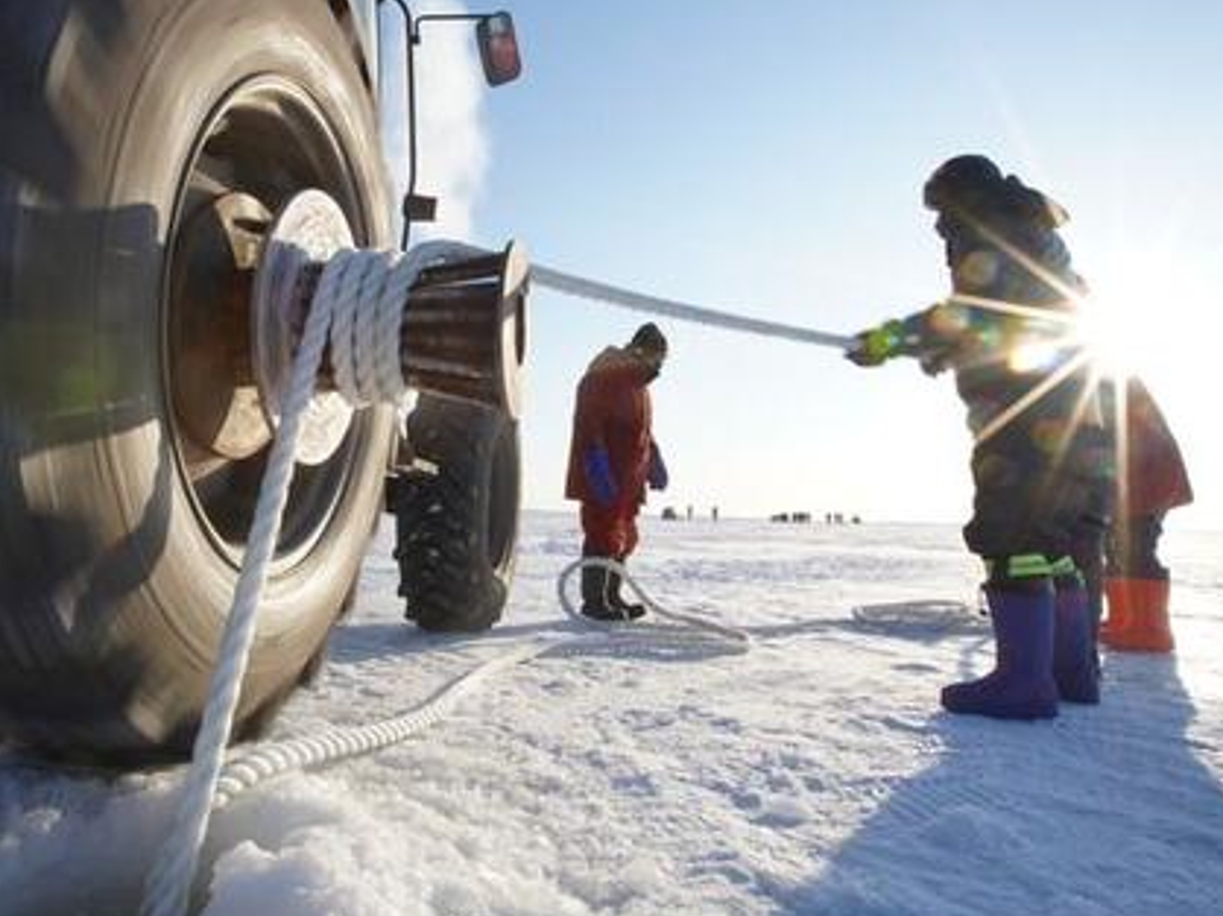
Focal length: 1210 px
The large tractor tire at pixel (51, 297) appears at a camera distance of 77.2 inches.
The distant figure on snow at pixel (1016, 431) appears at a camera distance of 160.7 inches.
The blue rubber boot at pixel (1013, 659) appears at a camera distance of 148.0 inches.
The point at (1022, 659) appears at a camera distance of 147.7 inches.
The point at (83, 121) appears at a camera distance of 79.1 inches.
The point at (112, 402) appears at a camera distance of 80.1 inches.
